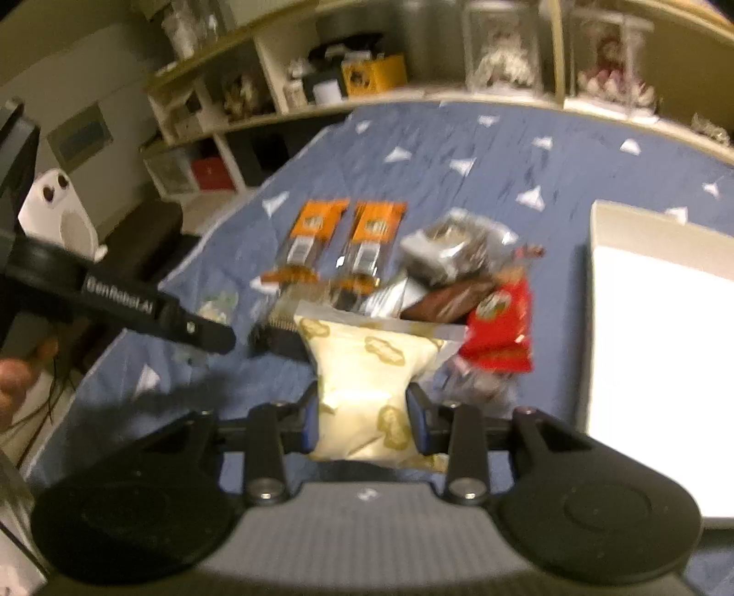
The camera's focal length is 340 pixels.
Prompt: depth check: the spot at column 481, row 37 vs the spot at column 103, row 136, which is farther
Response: spot at column 103, row 136

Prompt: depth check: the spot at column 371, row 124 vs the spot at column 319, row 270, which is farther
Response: spot at column 371, row 124

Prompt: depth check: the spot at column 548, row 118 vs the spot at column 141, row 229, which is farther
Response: spot at column 141, row 229

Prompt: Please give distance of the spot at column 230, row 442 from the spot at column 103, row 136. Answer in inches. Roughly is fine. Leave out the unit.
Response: 91

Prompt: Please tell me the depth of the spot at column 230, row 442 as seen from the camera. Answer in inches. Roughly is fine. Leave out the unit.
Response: 3

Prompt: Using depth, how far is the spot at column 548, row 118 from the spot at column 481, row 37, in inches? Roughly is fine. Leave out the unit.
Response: 9

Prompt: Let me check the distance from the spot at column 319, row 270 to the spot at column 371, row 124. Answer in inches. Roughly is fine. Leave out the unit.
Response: 14

